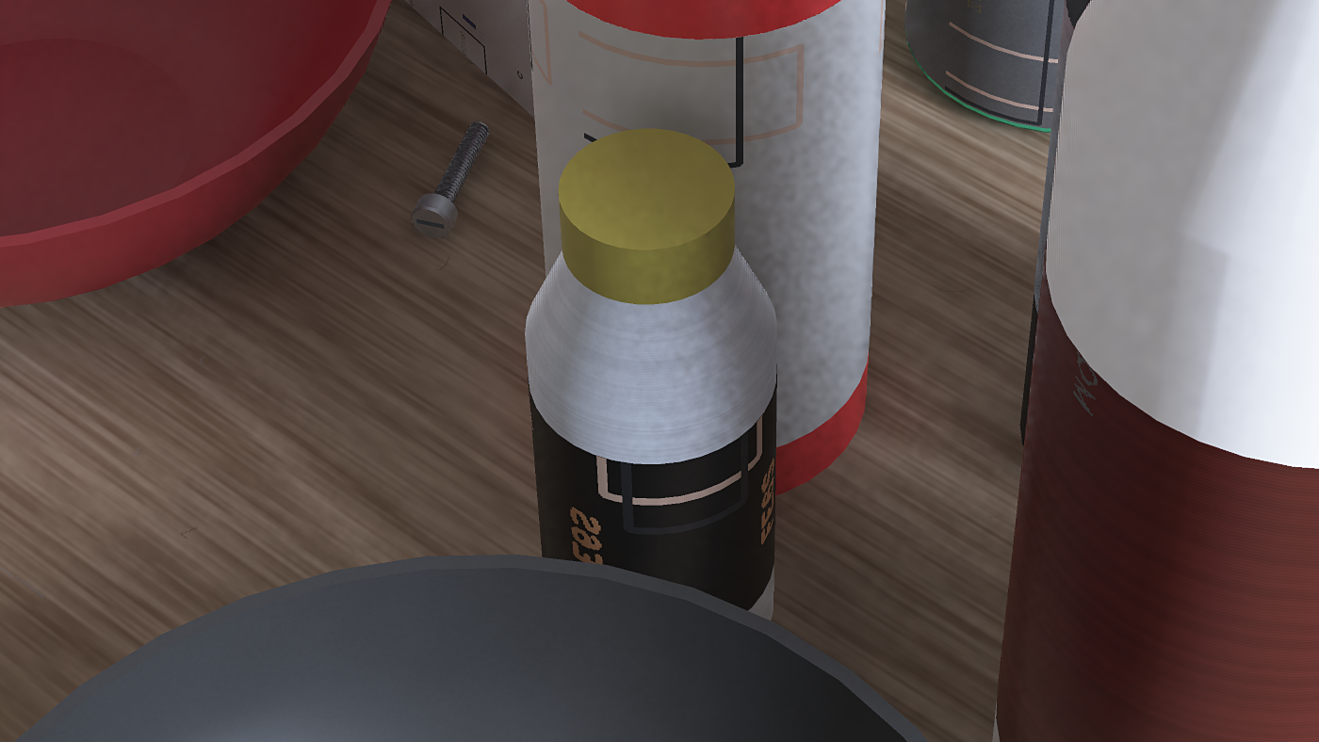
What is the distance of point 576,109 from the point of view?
521 mm

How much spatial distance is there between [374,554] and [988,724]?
0.128m

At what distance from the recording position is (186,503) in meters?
0.591

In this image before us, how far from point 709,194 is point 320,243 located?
0.176 m

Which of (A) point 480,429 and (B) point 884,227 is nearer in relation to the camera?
(A) point 480,429

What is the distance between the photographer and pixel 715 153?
1.621 feet

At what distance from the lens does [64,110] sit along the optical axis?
2.191ft

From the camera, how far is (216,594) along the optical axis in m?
0.574

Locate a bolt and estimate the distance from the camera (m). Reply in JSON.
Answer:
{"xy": [439, 204], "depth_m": 0.636}

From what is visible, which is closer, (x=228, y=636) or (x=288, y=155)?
(x=228, y=636)

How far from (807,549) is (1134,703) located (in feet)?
0.468

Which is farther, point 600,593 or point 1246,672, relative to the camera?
point 600,593

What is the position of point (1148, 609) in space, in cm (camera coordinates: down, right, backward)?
(3.5, 7.2, -42.7)

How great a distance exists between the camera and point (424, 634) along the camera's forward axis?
1.676 feet

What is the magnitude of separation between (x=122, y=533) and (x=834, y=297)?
153 mm

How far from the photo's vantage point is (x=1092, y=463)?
418 mm

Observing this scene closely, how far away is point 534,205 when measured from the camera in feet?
2.128

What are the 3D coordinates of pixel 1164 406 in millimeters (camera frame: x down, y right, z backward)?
(5, 70, -397)
